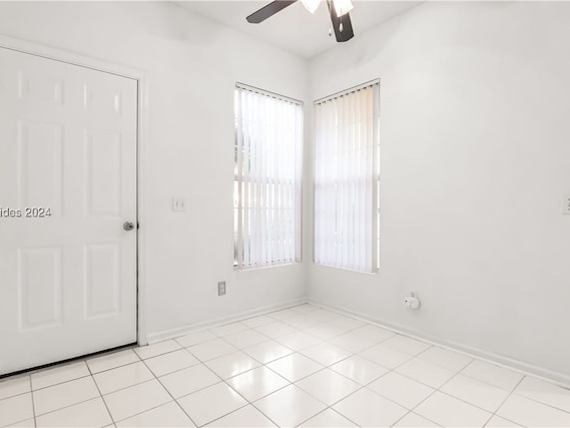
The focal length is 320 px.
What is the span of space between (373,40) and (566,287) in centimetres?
257

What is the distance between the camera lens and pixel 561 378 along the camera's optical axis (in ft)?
6.60

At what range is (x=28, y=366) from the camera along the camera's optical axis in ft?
7.25

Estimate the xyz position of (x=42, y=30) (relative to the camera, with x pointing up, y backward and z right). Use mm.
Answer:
(1244, -2233, -1643)

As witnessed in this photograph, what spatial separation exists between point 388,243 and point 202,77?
228 cm

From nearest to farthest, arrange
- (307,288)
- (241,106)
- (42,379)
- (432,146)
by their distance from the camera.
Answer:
1. (42,379)
2. (432,146)
3. (241,106)
4. (307,288)

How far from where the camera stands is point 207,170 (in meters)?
3.00

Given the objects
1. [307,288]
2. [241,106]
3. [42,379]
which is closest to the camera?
[42,379]

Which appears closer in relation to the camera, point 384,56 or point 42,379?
point 42,379

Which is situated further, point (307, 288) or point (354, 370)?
point (307, 288)

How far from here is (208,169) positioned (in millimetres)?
3005

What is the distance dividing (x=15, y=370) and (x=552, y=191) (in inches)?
146

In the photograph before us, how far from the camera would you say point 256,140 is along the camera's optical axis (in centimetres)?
335

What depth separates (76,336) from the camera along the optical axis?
238 centimetres

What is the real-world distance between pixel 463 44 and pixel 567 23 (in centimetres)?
63

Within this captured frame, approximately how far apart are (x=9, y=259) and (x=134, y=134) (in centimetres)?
119

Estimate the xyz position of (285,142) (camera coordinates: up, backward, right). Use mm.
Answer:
(789, -3575, 3)

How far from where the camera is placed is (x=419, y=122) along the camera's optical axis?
8.97ft

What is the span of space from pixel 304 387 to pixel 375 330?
3.86 feet

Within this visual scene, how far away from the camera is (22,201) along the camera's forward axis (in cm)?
218

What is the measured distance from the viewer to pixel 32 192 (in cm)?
221

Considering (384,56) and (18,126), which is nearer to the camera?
(18,126)

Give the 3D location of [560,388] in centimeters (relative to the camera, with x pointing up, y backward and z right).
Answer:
(-109, -198, 173)
